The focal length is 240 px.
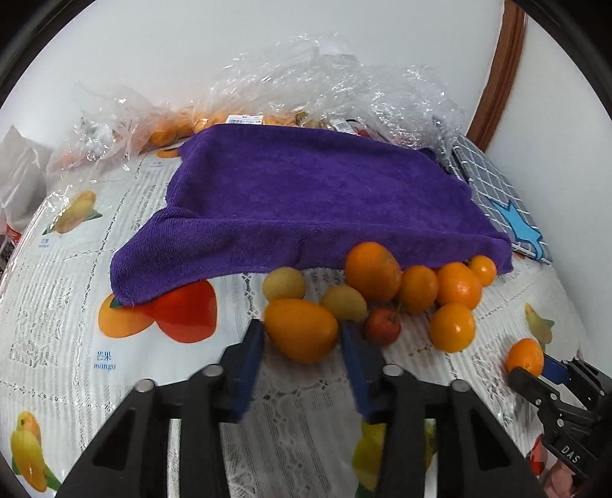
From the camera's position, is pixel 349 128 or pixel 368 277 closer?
pixel 368 277

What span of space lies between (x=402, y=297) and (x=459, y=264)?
0.060 m

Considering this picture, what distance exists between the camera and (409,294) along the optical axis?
0.475 ft

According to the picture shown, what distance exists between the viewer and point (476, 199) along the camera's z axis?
0.295m

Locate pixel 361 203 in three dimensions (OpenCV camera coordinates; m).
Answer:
(0.059, -0.063, 0.232)

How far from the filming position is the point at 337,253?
0.520ft

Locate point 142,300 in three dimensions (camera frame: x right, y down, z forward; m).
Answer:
(-0.101, 0.022, 0.122)

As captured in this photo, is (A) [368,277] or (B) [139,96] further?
(B) [139,96]

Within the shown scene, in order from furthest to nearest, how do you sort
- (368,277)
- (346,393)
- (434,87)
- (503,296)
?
(434,87)
(503,296)
(368,277)
(346,393)

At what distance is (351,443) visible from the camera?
0.095m

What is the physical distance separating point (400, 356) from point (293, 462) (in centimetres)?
9.2

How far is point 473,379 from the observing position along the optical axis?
0.126 m

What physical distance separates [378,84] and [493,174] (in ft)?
1.017

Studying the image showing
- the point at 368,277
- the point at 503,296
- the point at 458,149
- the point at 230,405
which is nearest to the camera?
the point at 230,405

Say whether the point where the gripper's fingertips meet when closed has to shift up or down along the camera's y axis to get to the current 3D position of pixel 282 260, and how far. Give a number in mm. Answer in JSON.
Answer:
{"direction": "up", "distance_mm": 37}

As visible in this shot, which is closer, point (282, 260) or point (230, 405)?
point (230, 405)

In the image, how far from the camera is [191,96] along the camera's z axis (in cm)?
30.2

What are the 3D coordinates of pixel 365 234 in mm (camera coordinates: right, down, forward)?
(40, -20, 151)

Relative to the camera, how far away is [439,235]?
16.6 cm

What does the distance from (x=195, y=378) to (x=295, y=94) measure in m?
0.416

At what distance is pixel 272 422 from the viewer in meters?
0.098

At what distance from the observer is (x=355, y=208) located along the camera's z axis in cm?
22.5

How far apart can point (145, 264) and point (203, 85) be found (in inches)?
14.10

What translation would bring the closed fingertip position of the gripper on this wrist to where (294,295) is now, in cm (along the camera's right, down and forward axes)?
(-0.5, -1.7, 0.2)

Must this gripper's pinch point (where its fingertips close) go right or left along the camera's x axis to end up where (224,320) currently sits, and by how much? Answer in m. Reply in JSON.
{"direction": "left", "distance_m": 0.047}

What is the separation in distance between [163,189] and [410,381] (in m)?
0.257

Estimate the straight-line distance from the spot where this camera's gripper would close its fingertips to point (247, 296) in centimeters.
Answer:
4.1
